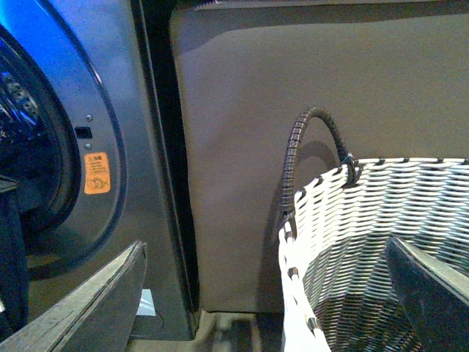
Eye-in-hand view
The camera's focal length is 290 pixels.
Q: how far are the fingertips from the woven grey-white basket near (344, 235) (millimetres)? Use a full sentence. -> The gap between the jaw tips and the woven grey-white basket near (344, 235) is about 335 mm.
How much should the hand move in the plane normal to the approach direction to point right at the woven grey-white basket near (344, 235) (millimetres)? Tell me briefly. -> Go 142 mm to the right and 195 mm down.
